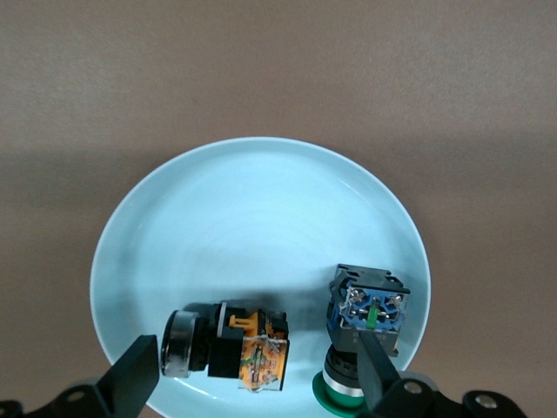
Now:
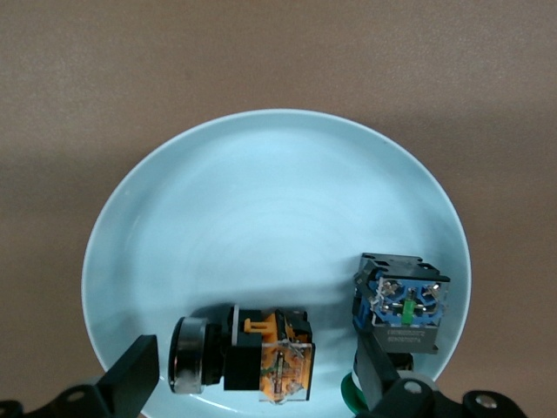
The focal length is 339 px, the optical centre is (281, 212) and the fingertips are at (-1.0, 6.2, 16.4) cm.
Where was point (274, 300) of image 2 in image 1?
[258, 301]
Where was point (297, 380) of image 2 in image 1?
[272, 371]
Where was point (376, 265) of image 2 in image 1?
[347, 275]
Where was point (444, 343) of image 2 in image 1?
[404, 347]
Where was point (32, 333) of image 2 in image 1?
[41, 316]
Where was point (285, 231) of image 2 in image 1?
[271, 240]
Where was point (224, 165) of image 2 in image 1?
[220, 179]
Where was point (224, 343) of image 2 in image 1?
[210, 335]
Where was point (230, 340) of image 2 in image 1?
[215, 332]
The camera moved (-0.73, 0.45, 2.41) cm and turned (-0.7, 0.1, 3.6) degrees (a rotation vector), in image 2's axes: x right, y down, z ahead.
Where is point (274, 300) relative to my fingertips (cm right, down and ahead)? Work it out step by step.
Same point in image 1: (258, 301)
Lens distortion: small
Corrected for the turn = (258, 301) rotated by (0.7, -0.1, -3.6) degrees = (263, 298)
Disparity in x = 263 - 274 = -11 px
Pixels from centre = 263 - 281 = -18 px
Depth = (focal length * move right - pixels from centre * move ahead) / disparity = (339 * (-0.73) - (-18) * 2.41) / (-11) = (-247.47 - (-43.38)) / (-11) = -204.09 / (-11) = 18.6 cm
Right of the camera = (x - centre x) * depth / focal length = (274 - 281) * 18.6 / 339 = -0.4 cm
Down from the camera = (y - centre y) * depth / focal length = (300 - 212) * 18.6 / 339 = 4.8 cm
Offset = (right, down, depth) - fingertips = (-0.4, 4.8, 18.6) - (-1.0, 6.2, 16.4) = (0.6, -1.4, 2.2) cm
Between the fingers? no
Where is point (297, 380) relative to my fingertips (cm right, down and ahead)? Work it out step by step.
Same point in image 1: (272, 371)
Lens distortion: small
Corrected for the turn = (272, 371) rotated by (0.7, -0.1, -3.6) degrees = (281, 366)
Disparity in x = 281 - 297 = -16 px
Pixels from centre = 281 - 281 = 0 px
Depth = (focal length * move right - pixels from centre * move ahead) / disparity = (339 * (-0.73) - 0 * 2.41) / (-16) = (-247.47 - 0) / (-16) = -247.47 / (-16) = 15.5 cm
Right of the camera = (x - centre x) * depth / focal length = (297 - 281) * 15.5 / 339 = 0.7 cm
Down from the camera = (y - centre y) * depth / focal length = (380 - 212) * 15.5 / 339 = 7.7 cm
Offset = (right, down, depth) - fingertips = (0.7, 7.7, 15.5) - (-1.0, 6.2, 16.4) = (1.7, 1.5, -0.9) cm
Between the fingers? maybe
